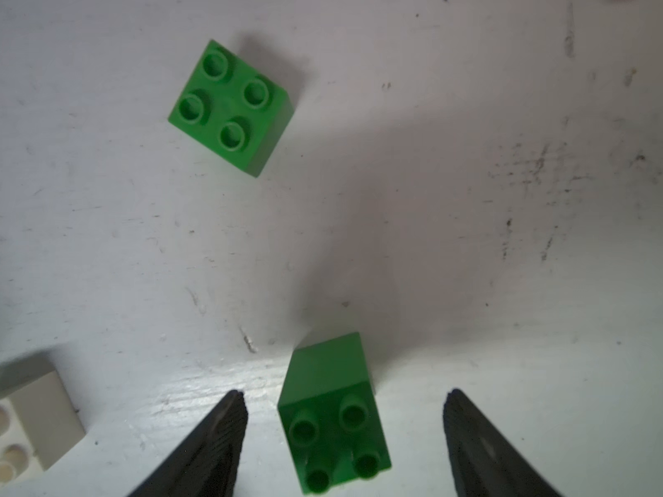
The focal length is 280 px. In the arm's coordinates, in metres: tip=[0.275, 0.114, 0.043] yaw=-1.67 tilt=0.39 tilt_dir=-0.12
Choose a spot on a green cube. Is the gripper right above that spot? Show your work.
Green cube: pixel (333, 413)
Going straight down, the gripper lands at: (347, 404)
Offset right in the picture ≈ -0.004 m
Offset up in the picture ≈ 0.000 m
Picture right, in the arm's axes = (cos(yaw), sin(yaw)) = (cos(-1.67), sin(-1.67)) = (-0.099, -0.995)
Picture up, in the arm's axes = (-sin(yaw), cos(yaw)) = (0.995, -0.099)
Move = offset right × picture right + offset up × picture up = -0.004 × (-0.099, -0.995) + 0.000 × (0.995, -0.099) = (0.000, 0.004) m
New position = tip + move = (0.275, 0.114) + (0.000, 0.004) = (0.275, 0.118) m
Distance to move = √(0.000² + 0.004²) = 0.004 m
Lined up (within 0.02 m)? 0.004 < 0.02, so yes
